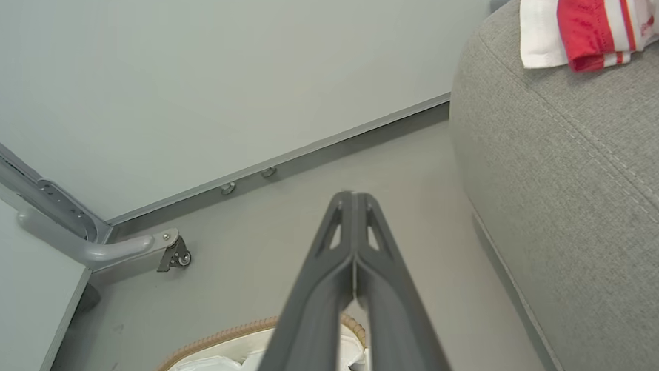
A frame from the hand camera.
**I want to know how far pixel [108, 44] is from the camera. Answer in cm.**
60.5 centimeters

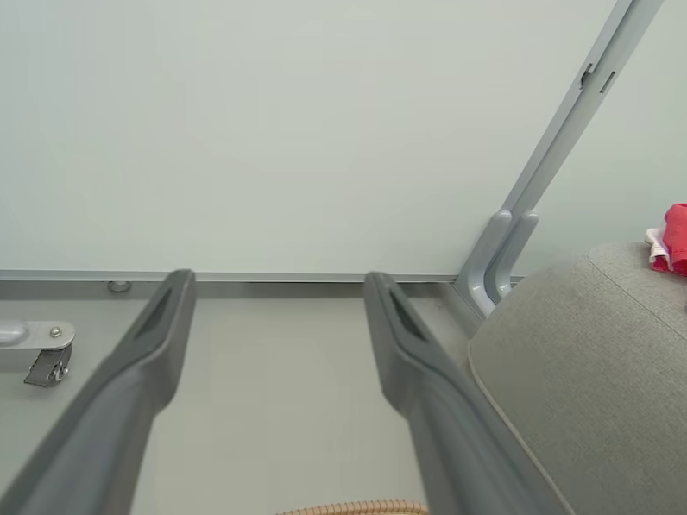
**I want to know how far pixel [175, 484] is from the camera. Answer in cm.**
48.3 centimeters

